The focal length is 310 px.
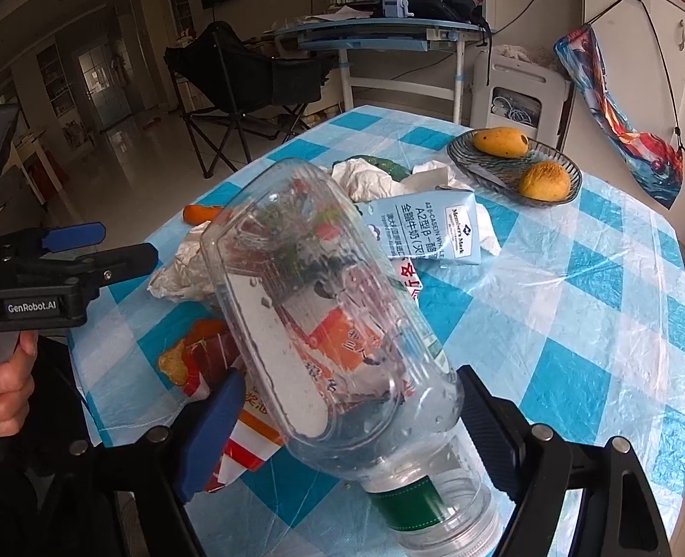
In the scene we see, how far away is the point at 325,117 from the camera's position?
1.523 meters

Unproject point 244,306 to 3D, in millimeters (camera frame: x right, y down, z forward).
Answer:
(-31, 9, 94)

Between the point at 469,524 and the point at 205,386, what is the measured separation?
138mm

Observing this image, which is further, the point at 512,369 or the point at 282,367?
the point at 512,369

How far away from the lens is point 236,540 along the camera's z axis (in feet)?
0.321

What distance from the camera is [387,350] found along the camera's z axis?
8.7cm

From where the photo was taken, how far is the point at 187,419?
0.071m

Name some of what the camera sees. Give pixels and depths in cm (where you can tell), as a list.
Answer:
- clear plastic bottle (328, 307)
- milk carton (427, 227): 16.4 cm
- orange snack wrapper (210, 351): 14.8 cm

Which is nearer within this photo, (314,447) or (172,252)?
(314,447)

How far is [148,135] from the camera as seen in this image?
2329mm

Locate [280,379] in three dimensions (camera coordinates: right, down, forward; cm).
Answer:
(-1.9, 3.0, 8.7)

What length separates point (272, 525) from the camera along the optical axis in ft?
0.343

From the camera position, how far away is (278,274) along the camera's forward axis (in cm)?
9.5

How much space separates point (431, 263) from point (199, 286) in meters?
0.152

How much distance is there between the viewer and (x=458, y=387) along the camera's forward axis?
0.090m

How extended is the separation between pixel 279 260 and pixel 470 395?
7.5cm

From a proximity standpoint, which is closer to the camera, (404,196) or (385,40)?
(404,196)

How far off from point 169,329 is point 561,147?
4.112ft
